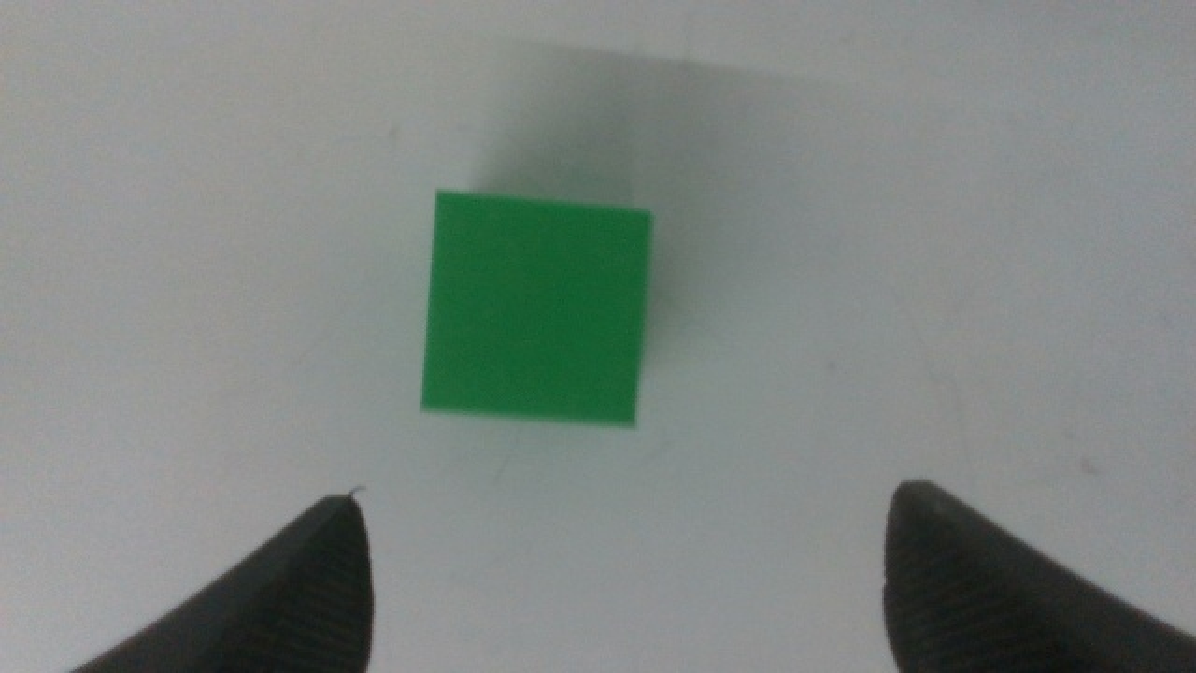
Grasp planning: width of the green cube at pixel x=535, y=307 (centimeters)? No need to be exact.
5 centimeters
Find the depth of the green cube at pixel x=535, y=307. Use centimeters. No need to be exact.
19 centimeters
